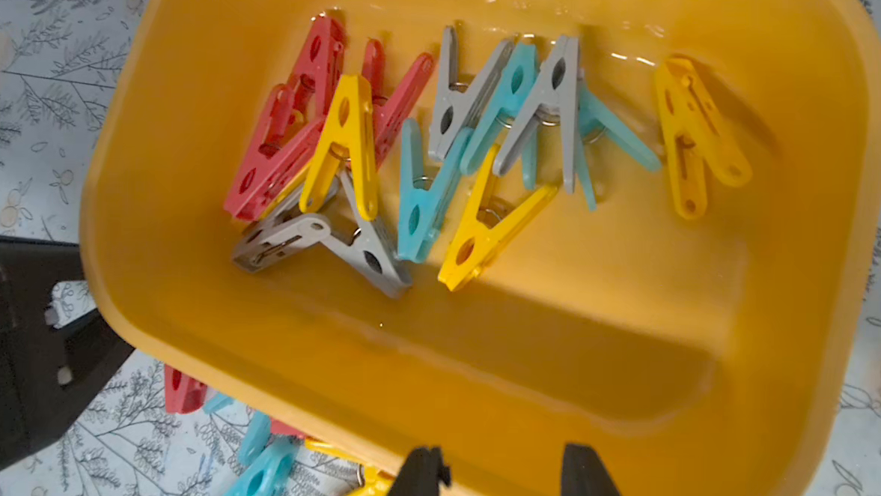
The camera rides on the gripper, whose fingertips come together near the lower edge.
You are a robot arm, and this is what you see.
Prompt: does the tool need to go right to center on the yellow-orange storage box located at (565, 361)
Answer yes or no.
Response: yes

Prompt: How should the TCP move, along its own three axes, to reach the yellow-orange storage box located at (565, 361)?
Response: right 24 mm, then down 56 mm, then forward 85 mm

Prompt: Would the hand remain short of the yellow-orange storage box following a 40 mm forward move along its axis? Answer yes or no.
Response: yes

